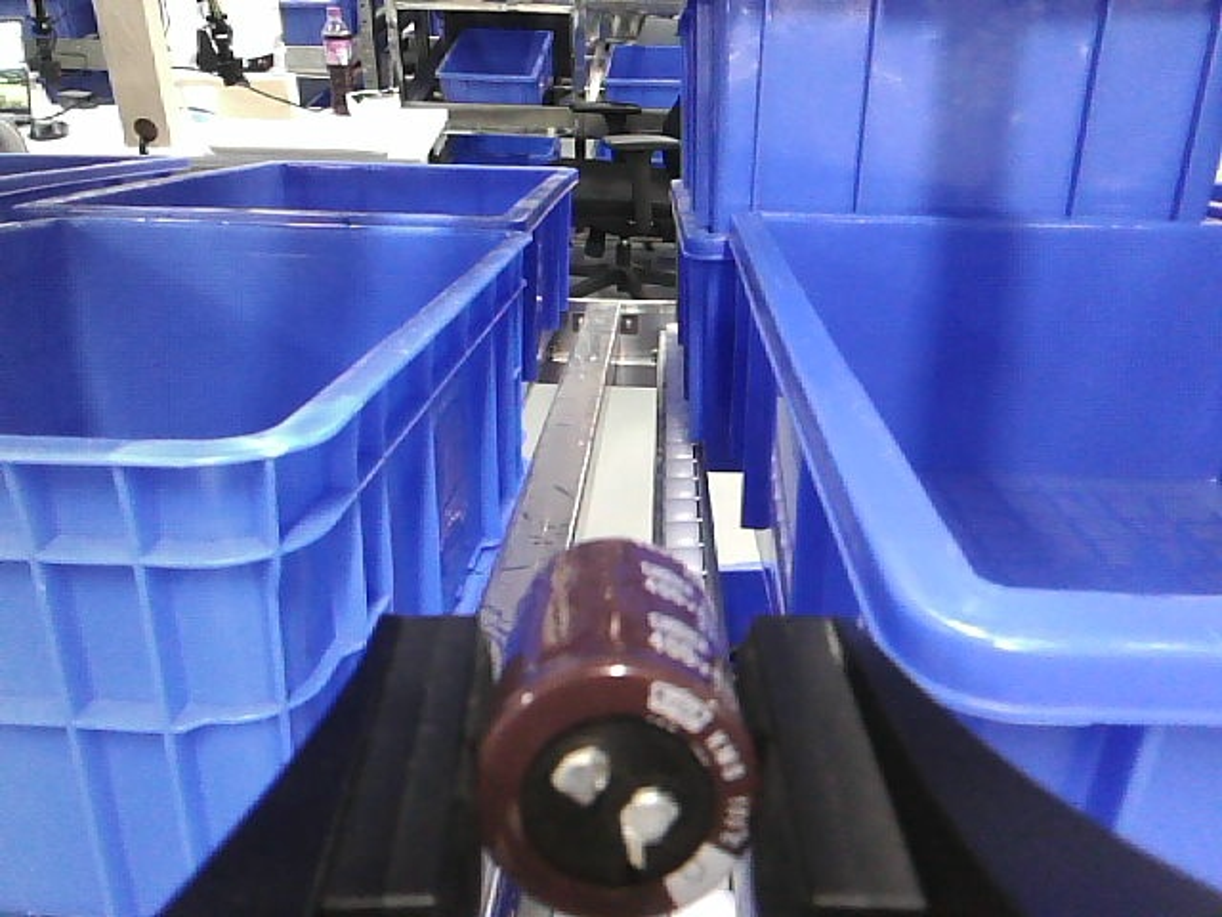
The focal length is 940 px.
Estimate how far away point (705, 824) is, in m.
0.093
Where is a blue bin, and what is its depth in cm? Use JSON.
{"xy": [163, 549], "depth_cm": 23.4}
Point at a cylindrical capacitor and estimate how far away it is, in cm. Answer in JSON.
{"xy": [617, 763], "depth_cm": 9.3}
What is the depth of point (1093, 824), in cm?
7.5
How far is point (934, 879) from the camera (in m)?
0.074
